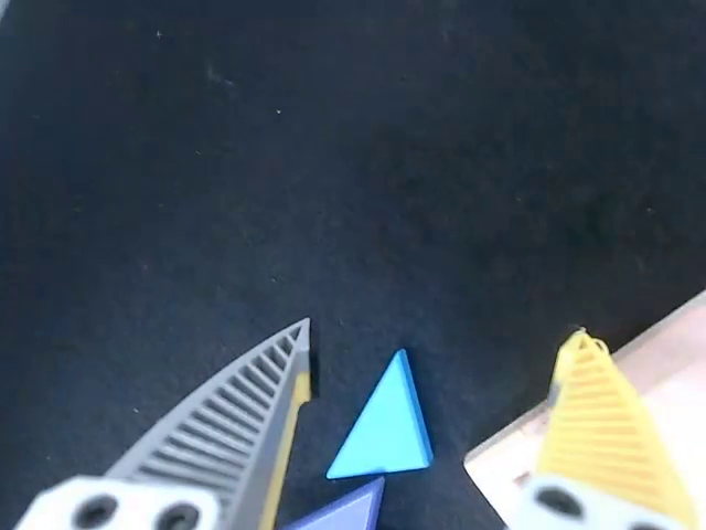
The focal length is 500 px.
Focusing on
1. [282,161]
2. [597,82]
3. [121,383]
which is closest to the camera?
[597,82]

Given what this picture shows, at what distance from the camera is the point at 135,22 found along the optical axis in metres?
0.18

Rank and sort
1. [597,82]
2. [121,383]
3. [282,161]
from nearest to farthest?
1. [597,82]
2. [282,161]
3. [121,383]

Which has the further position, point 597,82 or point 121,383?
point 121,383

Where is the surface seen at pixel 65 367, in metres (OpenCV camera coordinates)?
(-0.109, 0.043, 0.200)

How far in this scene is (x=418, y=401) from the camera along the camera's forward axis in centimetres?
14.8

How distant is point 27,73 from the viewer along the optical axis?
0.20 meters

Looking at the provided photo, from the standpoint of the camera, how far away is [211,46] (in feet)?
0.56

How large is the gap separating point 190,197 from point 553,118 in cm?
11.8

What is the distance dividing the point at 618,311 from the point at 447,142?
63 mm

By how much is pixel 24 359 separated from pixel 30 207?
63 mm

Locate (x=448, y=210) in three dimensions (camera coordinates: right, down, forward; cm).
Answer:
(3.1, -1.4, 14.4)

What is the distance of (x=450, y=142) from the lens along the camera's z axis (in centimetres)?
14.3

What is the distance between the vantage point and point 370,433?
0.14 m

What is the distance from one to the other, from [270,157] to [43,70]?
0.11 meters

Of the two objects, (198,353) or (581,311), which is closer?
(581,311)

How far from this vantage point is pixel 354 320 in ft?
0.51

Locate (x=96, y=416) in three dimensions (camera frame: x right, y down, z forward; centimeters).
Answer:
(-9.5, 6.1, 19.5)

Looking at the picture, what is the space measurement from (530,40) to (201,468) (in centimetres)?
12.9

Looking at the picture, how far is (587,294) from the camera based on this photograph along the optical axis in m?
0.13

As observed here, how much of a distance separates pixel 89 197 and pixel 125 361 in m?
0.06

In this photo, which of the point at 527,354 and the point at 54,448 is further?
the point at 54,448

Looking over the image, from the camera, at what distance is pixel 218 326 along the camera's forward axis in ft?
0.57
